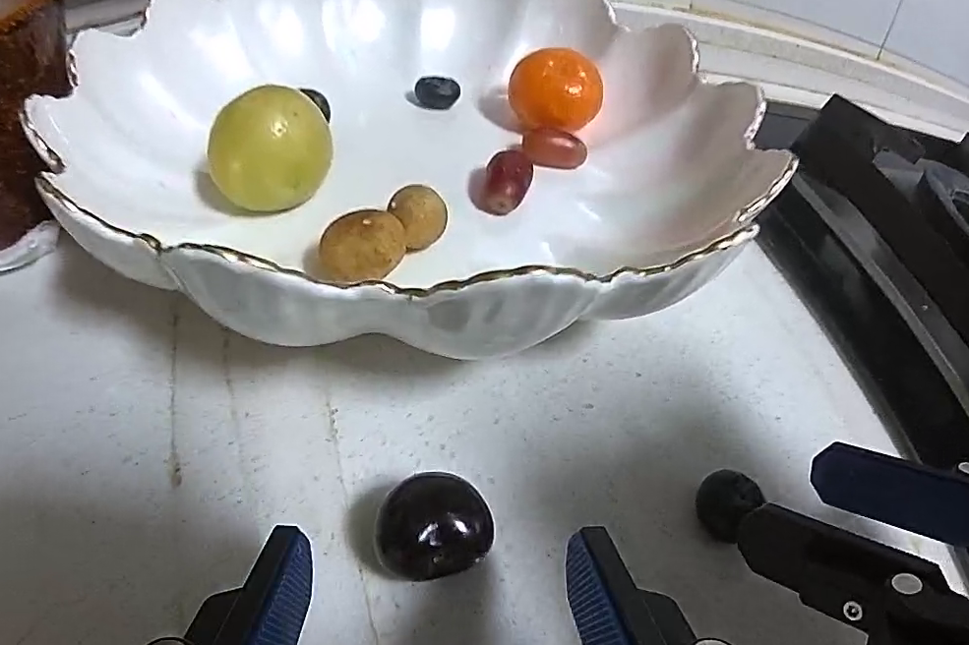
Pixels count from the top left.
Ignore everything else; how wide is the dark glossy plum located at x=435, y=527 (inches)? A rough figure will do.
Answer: My estimate is 1in.
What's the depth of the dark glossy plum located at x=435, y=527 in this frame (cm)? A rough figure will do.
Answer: 14cm, roughly.
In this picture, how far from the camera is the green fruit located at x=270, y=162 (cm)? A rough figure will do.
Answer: Roughly 20cm from the viewpoint.
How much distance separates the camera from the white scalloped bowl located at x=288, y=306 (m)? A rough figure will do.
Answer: Roughly 0.13m.
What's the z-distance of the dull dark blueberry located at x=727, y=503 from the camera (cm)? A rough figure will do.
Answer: Its depth is about 16cm.
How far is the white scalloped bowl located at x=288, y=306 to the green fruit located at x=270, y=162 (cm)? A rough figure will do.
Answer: approx 10cm
